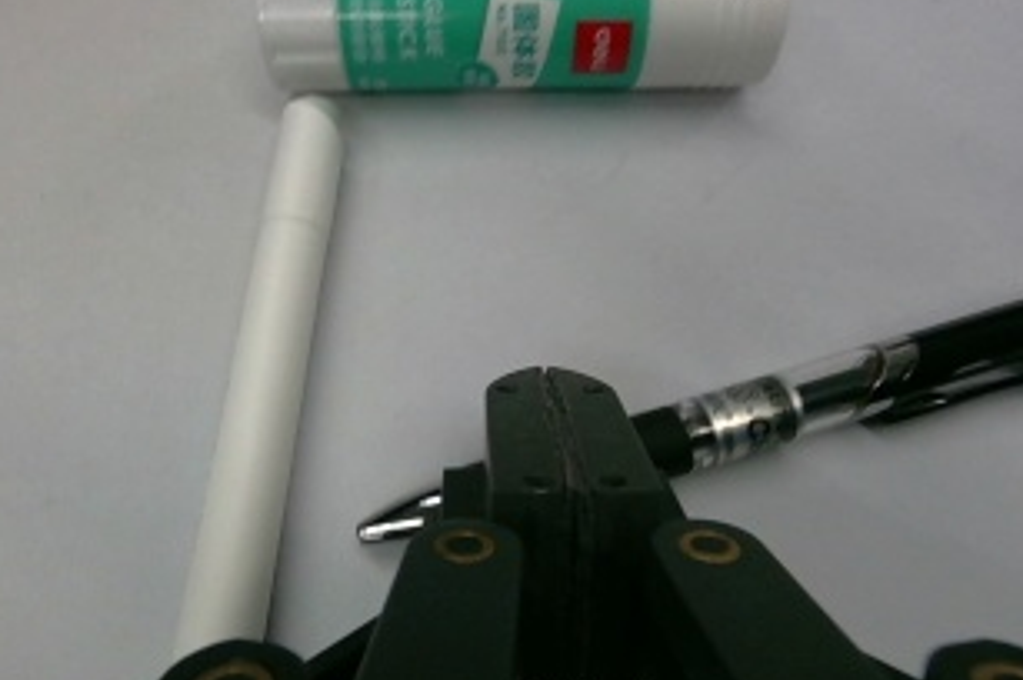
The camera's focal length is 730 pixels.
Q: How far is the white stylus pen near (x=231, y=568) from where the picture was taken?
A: 11.1 cm.
